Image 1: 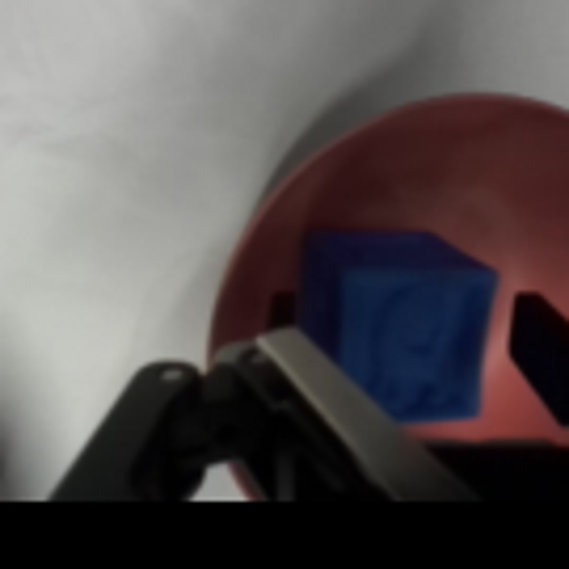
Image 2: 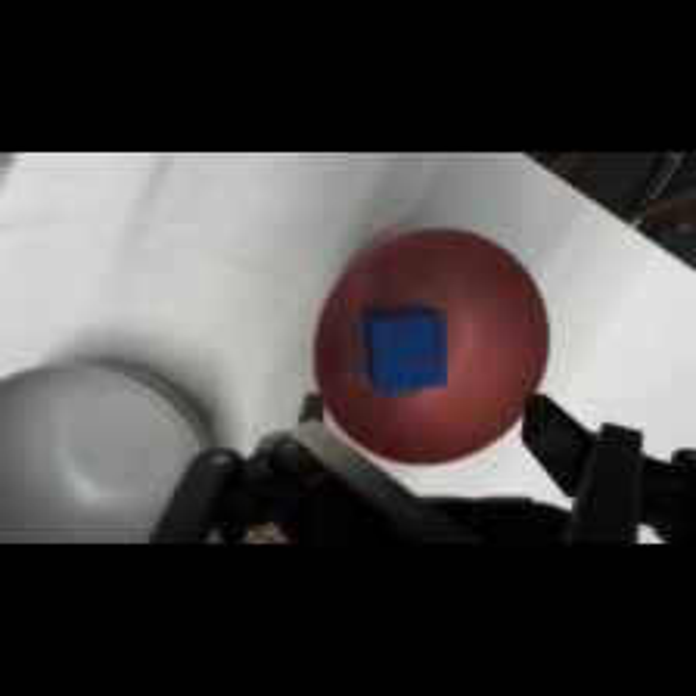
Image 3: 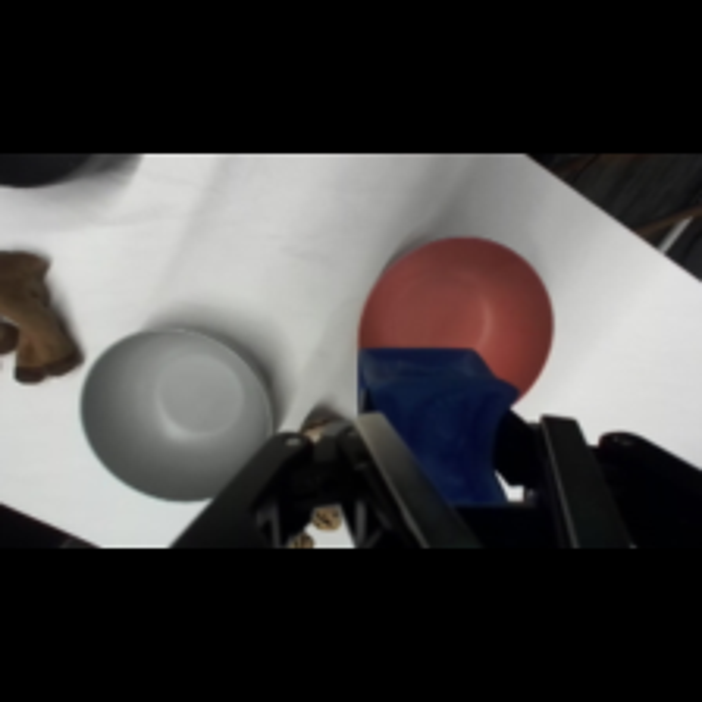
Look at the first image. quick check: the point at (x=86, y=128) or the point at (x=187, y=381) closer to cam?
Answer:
point at (x=187, y=381)
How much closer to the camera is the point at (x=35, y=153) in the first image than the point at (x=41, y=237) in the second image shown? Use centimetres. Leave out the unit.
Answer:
8.3
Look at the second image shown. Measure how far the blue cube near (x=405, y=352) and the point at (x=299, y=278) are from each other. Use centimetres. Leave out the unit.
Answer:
10.5
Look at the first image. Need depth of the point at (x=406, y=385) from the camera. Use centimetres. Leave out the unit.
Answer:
15.5
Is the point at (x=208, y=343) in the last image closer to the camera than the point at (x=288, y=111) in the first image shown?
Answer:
No
